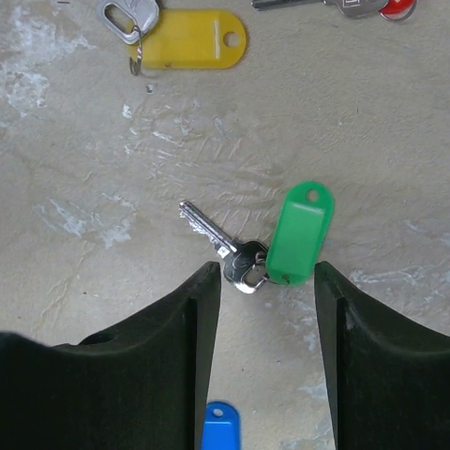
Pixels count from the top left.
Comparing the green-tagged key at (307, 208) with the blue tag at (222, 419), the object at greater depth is the blue tag.
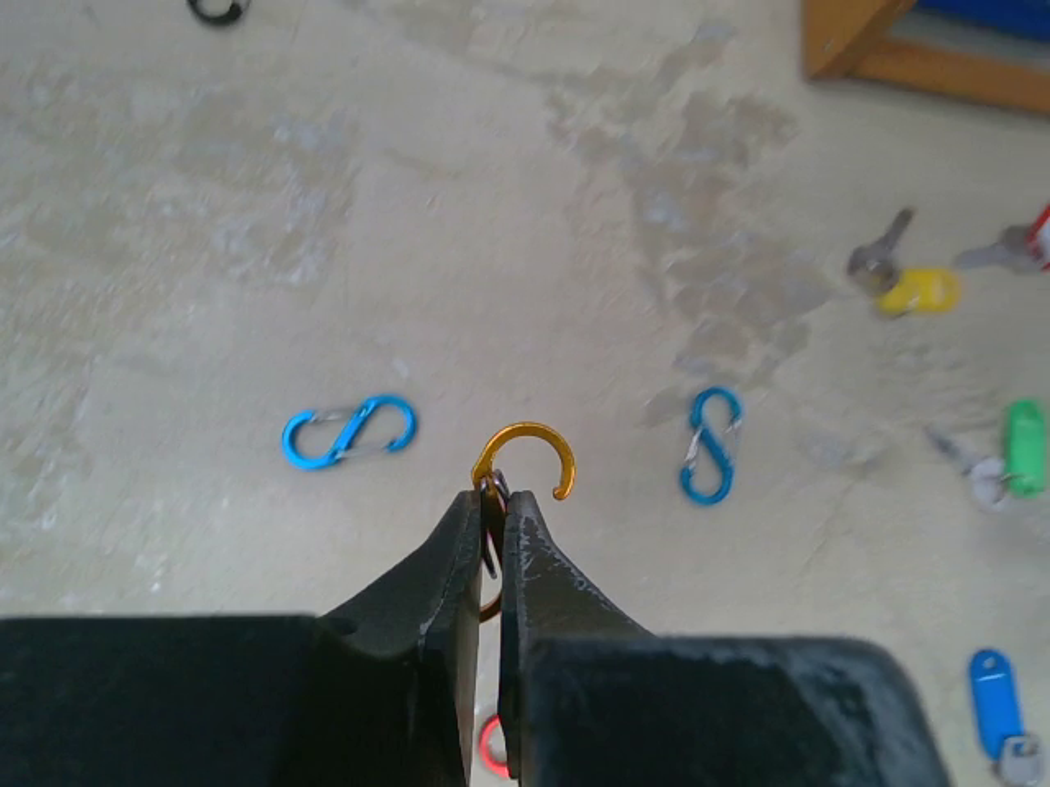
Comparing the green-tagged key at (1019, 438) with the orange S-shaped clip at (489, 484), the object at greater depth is the green-tagged key.
